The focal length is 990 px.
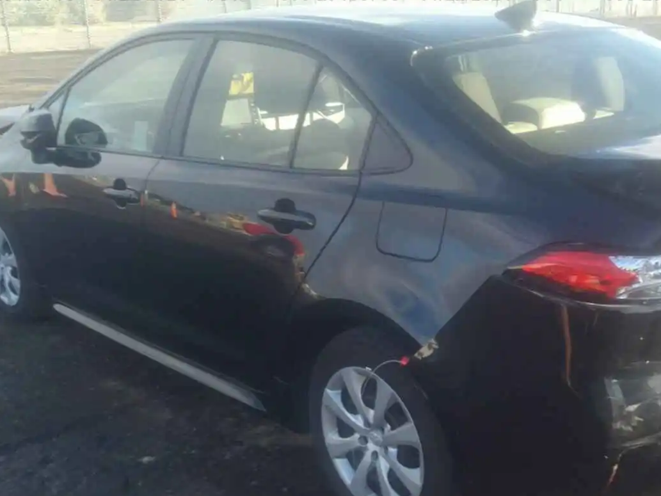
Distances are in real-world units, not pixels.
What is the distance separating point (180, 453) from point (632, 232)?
7.29 feet

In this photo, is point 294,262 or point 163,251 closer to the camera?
point 294,262

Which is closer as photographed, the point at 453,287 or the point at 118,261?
the point at 453,287

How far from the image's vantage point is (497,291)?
271 cm

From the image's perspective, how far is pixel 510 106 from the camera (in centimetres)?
324

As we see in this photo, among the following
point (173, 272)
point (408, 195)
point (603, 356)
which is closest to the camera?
point (603, 356)

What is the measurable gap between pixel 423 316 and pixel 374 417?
0.48m

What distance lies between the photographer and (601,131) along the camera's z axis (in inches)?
129

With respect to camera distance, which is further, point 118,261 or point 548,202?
point 118,261

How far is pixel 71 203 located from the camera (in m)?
4.74

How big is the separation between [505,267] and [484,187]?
0.88 ft

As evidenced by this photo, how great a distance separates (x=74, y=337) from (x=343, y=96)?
2664mm

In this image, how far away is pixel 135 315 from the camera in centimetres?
442

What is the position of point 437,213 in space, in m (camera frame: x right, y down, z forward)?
(0.32, -0.10, 2.93)

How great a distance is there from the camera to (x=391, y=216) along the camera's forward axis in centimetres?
308

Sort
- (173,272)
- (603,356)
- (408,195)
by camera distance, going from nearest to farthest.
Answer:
1. (603,356)
2. (408,195)
3. (173,272)

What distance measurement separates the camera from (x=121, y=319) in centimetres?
456

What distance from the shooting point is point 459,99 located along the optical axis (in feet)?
10.3

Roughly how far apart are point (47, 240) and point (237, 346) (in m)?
1.65

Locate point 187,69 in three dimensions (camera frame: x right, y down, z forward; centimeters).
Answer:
(-57, -72, 417)

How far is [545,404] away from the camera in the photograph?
266 centimetres

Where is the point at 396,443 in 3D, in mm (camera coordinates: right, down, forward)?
(210, 626, 3141)

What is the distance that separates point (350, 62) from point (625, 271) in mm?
1325
